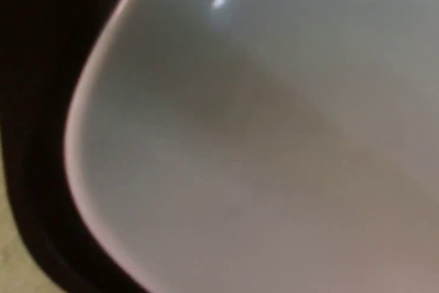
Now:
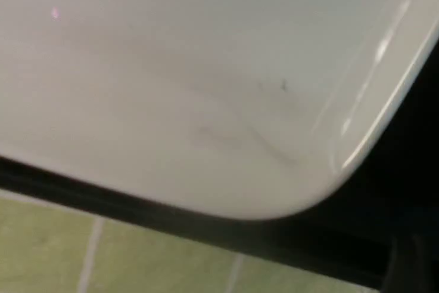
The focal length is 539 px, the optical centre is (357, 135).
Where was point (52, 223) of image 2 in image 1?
out of view
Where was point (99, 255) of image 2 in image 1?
out of view
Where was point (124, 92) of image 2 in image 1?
out of view
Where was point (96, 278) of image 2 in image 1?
out of view
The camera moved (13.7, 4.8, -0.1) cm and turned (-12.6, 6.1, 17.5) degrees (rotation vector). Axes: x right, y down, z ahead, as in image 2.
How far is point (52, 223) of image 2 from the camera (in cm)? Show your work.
Same point in image 1: out of view, so can't triangulate
Estimated depth ≈ 18.8 cm
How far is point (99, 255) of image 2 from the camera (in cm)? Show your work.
Same point in image 1: out of view, so can't triangulate
Estimated depth ≈ 19.5 cm
